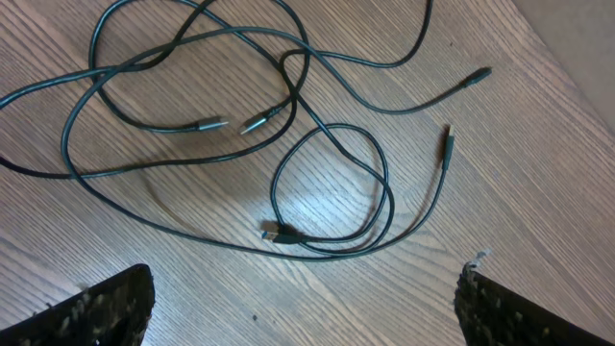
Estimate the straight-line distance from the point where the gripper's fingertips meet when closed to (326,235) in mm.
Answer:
241

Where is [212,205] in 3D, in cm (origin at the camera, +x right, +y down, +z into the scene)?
(-9.6, 3.1, 31.2)

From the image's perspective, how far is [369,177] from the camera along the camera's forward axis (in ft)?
1.107

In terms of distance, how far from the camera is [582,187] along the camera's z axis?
38.5 centimetres

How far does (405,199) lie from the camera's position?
13.61 inches

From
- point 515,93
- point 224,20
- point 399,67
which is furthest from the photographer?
point 515,93

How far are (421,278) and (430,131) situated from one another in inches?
6.57

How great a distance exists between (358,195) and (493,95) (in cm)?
19.6

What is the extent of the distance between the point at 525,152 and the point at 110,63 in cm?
45.6

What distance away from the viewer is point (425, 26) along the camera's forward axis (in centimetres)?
33.6

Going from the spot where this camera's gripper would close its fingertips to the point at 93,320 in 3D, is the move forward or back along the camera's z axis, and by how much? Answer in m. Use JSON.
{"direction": "back", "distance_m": 0.026}

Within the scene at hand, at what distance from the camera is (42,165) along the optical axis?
0.284 meters

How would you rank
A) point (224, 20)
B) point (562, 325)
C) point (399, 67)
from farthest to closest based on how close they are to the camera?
1. point (399, 67)
2. point (224, 20)
3. point (562, 325)

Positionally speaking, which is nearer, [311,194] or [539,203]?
[311,194]

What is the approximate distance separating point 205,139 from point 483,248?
337 mm

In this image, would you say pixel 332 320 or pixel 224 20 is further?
pixel 332 320

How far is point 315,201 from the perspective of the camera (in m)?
0.329

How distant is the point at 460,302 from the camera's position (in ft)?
0.308

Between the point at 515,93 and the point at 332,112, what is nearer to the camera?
the point at 332,112

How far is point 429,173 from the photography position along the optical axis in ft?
1.144

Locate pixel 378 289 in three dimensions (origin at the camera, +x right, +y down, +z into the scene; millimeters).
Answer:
(77, 129, 347)

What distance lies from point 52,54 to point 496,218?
1.607 ft

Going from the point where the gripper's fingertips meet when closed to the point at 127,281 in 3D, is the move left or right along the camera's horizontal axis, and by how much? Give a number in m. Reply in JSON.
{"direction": "left", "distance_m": 0.047}

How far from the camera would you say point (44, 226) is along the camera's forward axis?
288 millimetres

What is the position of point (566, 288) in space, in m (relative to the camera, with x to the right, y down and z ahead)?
(0.325, 0.145, 0.389)

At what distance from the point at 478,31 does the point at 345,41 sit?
156mm

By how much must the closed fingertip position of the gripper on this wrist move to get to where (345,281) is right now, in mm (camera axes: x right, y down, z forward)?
(41, 83, 245)
